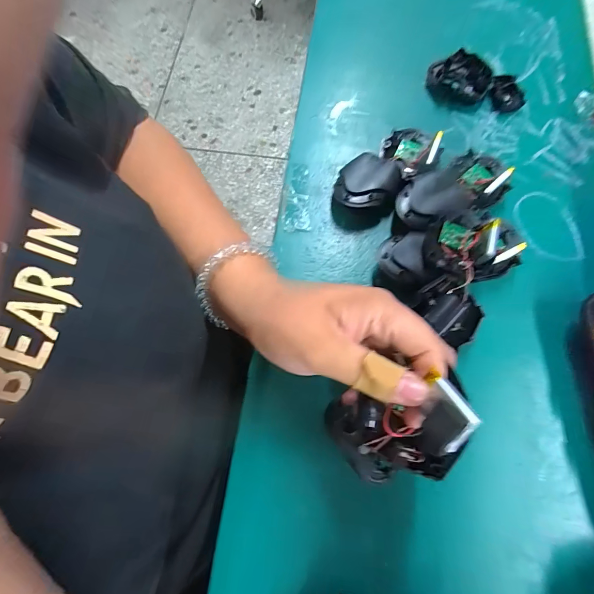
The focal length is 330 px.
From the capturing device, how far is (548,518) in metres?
0.222

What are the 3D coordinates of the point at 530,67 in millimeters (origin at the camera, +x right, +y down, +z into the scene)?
(249, -245, 352)

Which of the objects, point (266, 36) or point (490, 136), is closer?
point (490, 136)

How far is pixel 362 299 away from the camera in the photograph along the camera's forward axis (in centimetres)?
17.4

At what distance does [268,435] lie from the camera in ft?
0.797

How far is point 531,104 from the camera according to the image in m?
0.328

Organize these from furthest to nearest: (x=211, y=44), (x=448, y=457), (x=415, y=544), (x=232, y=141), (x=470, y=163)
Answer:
(x=211, y=44), (x=232, y=141), (x=470, y=163), (x=415, y=544), (x=448, y=457)

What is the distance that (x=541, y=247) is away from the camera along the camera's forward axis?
282mm

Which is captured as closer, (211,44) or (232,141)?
(232,141)

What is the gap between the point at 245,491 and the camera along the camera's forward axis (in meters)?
0.235

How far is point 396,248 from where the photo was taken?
259 mm

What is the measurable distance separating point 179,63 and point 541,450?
1705mm

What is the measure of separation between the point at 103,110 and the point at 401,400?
0.250m

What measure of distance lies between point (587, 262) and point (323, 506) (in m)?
0.293

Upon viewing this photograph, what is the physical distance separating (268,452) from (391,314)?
0.145 m

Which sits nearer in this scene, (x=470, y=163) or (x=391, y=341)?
(x=391, y=341)

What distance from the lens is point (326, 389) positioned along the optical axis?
238mm

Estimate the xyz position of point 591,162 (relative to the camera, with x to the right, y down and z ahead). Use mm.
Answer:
(277, -126, 309)

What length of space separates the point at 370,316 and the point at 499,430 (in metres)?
0.158

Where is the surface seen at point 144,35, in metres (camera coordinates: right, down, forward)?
(-0.654, -1.122, 1.415)

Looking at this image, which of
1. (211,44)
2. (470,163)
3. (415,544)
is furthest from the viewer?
(211,44)

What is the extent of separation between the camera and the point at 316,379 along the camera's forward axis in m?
0.238

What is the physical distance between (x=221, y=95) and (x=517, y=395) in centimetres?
145.6
